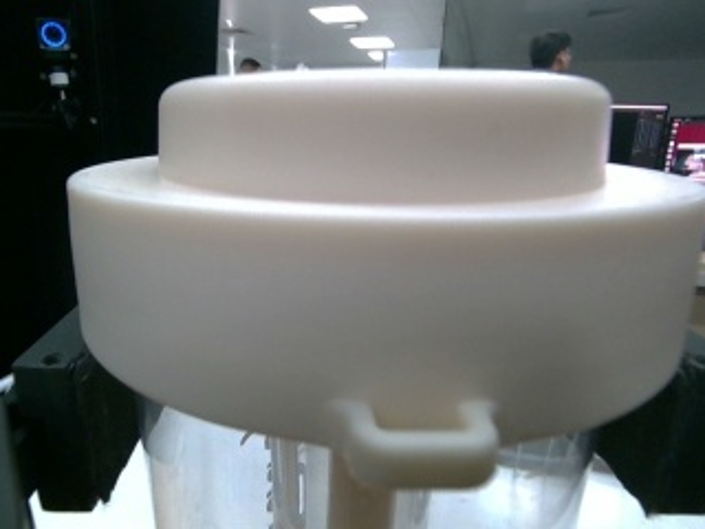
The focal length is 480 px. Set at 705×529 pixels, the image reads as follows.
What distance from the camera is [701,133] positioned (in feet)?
5.571

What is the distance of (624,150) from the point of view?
1.735 metres

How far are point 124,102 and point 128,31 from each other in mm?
192

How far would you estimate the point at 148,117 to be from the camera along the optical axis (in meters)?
1.344

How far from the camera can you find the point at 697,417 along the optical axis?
0.074 meters

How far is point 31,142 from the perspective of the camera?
1.189m

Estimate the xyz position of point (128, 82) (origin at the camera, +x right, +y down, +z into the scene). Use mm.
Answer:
(-644, -523, 1322)

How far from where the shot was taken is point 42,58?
1171 millimetres

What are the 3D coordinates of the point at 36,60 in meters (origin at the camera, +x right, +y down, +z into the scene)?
(-0.824, -0.532, 1.174)

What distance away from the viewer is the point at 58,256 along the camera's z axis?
128.1 centimetres

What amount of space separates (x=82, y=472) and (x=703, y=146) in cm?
207.8

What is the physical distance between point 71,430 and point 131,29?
151.4cm

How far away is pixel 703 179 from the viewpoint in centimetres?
171.5

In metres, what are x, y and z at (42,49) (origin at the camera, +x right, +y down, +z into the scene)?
(-0.802, -0.558, 1.168)

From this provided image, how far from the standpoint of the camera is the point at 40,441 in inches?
2.68
